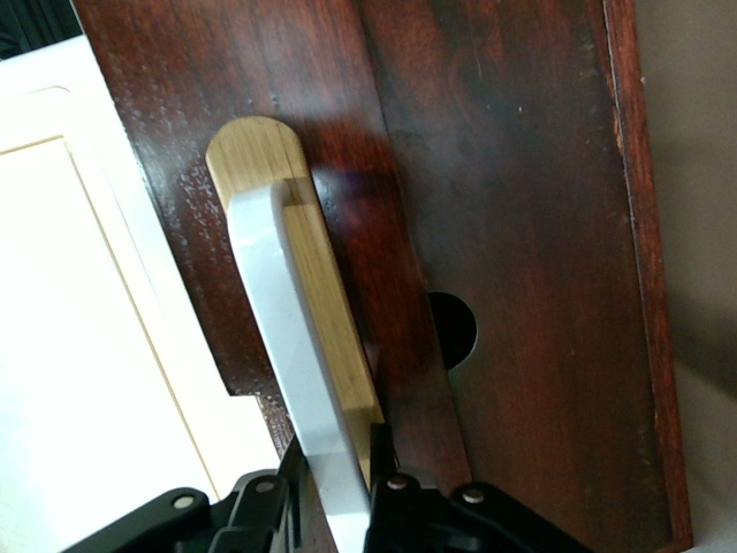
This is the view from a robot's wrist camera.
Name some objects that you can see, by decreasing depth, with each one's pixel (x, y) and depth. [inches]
- white panel door: [113, 398], 9.0 in
- dark brown wooden cabinet: [481, 169], 7.7 in

